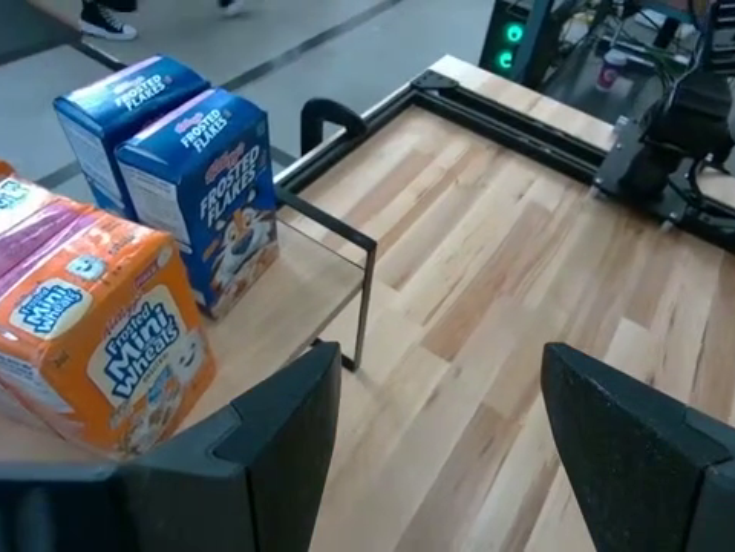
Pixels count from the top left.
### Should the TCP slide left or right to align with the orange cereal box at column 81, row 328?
Left.

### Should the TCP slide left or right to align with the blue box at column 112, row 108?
Left.

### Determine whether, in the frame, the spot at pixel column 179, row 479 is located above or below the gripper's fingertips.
Below.

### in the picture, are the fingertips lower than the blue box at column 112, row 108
Yes.

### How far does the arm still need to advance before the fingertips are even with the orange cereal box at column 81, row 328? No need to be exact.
About 7 cm.

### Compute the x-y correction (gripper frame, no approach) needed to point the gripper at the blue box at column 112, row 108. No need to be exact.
Left 16 cm, up 5 cm.

